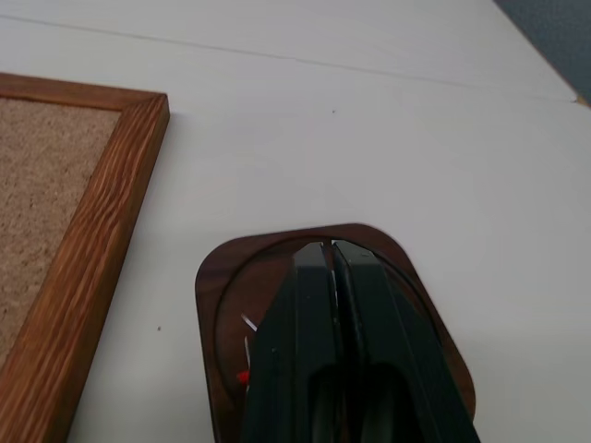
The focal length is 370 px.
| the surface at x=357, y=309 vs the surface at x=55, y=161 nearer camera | The surface at x=357, y=309 |
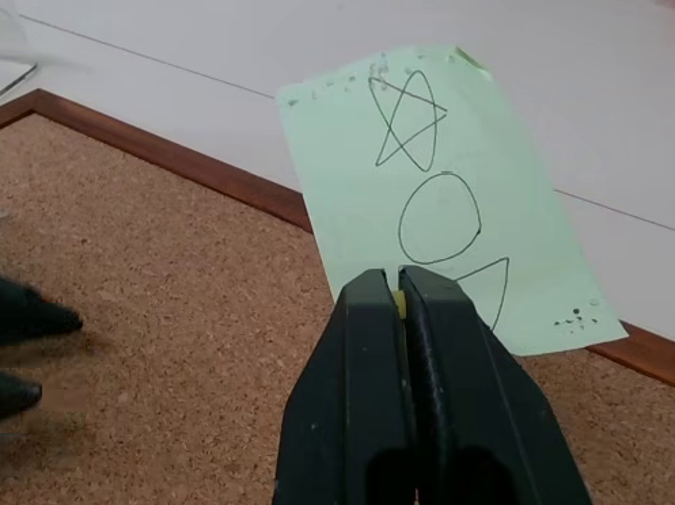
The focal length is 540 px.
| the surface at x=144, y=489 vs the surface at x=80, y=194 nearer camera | The surface at x=144, y=489 |
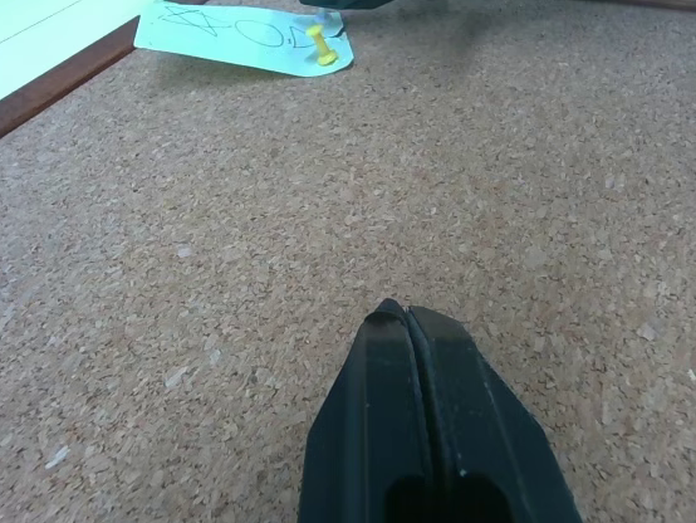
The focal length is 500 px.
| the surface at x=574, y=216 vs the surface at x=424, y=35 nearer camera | The surface at x=574, y=216 |
